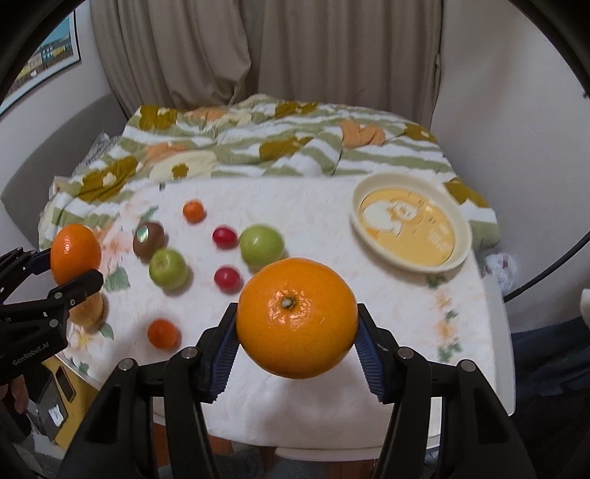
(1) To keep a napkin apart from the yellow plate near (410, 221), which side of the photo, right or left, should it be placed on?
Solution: left
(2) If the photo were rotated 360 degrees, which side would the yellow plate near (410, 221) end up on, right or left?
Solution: right
